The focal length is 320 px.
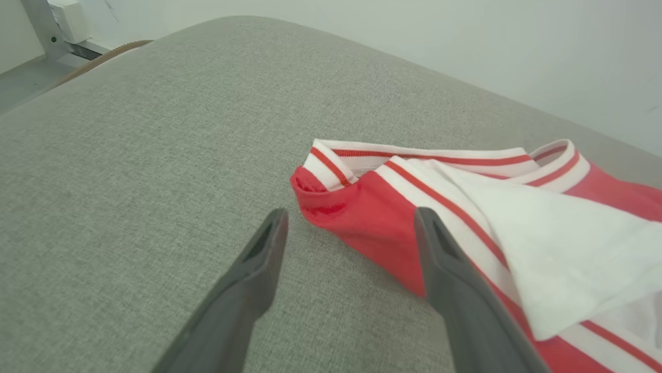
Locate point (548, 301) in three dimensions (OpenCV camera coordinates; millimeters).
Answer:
(88, 47, 118)

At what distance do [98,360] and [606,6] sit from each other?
604 millimetres

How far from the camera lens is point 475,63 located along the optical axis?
49.1 centimetres

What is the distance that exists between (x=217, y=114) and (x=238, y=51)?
112 millimetres

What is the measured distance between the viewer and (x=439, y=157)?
0.163 meters

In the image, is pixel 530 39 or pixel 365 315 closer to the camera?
pixel 365 315

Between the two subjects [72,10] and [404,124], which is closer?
[404,124]

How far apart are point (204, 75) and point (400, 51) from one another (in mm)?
361

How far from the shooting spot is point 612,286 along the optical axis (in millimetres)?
116

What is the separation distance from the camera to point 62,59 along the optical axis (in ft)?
2.737

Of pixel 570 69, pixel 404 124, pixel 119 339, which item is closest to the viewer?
pixel 119 339

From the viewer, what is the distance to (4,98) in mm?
726

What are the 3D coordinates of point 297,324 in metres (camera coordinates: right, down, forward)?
(-0.015, 0.061, 0.137)

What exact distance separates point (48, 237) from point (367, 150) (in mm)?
163

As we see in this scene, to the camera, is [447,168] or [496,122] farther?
[496,122]

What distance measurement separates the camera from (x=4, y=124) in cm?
21.3

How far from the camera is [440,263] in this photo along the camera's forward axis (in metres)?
0.081

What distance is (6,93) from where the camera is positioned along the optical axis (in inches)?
28.84

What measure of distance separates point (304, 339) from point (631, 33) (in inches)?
21.81

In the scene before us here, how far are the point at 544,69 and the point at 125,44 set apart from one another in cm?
90.1

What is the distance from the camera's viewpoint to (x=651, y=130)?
0.437m

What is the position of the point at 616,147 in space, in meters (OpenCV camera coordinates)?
(0.285, -0.040, 0.295)

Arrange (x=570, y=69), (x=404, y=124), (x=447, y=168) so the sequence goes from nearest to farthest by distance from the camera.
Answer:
(x=447, y=168)
(x=404, y=124)
(x=570, y=69)
